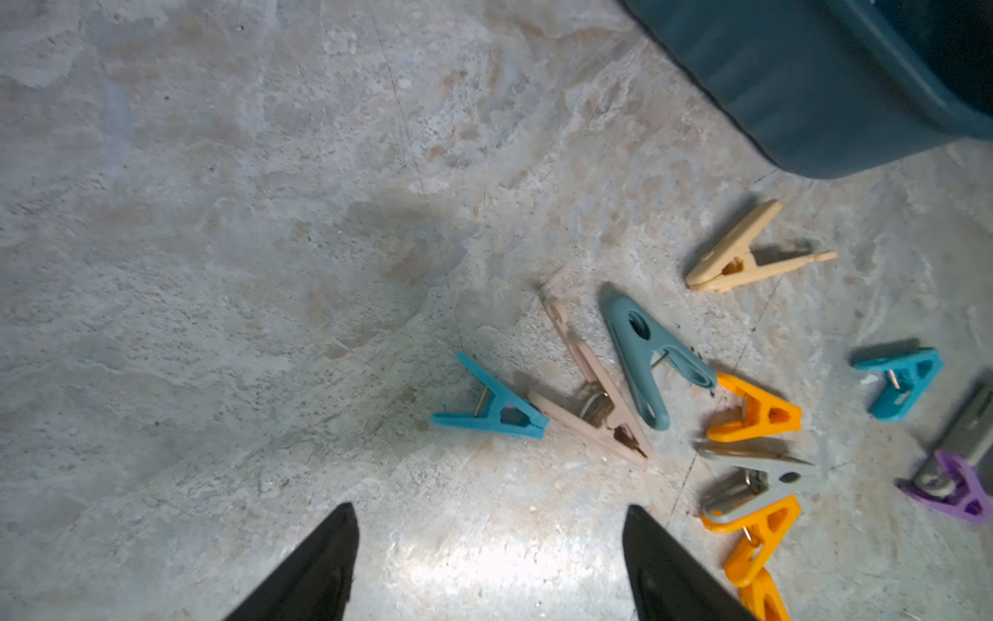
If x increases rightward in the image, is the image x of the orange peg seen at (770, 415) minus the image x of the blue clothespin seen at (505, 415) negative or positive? positive
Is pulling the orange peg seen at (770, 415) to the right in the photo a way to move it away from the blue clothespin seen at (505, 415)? yes
